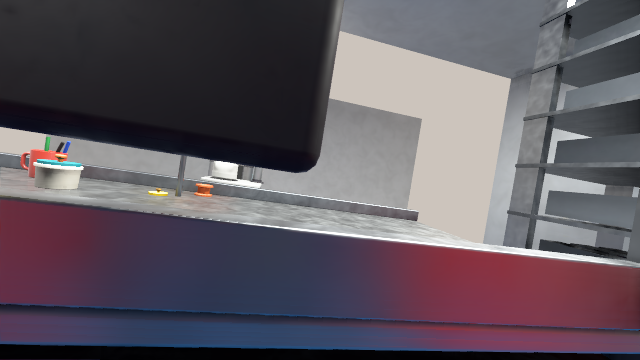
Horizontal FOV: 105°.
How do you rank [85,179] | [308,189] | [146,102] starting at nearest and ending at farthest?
[146,102], [85,179], [308,189]

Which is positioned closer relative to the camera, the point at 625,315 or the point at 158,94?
the point at 158,94

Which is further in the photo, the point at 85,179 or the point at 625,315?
the point at 85,179

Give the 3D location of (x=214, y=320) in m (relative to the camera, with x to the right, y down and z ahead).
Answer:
(-0.111, 0.148, 0.258)

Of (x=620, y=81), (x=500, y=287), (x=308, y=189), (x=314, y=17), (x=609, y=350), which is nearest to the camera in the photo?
(x=314, y=17)

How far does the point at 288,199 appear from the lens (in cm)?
117.0

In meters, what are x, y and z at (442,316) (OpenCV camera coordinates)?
(0.155, 0.172, 0.310)

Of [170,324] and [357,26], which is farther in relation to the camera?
[357,26]

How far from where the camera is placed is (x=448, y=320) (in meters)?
0.312

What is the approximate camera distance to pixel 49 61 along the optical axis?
17.0cm

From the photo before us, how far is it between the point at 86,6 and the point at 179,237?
19.6 cm

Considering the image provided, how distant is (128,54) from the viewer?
0.585ft

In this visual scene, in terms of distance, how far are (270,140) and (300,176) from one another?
683.1 centimetres

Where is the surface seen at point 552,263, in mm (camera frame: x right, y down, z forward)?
(321, 115, 339)

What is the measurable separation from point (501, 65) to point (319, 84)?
5.063 meters

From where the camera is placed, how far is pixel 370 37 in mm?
3751

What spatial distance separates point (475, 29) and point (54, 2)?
13.749ft

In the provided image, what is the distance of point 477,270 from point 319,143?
0.889 feet

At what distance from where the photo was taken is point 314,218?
910 mm

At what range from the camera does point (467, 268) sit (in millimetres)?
313

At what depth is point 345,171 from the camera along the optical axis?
7258 millimetres

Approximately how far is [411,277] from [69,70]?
36.9cm

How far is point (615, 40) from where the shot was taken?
1.293 meters
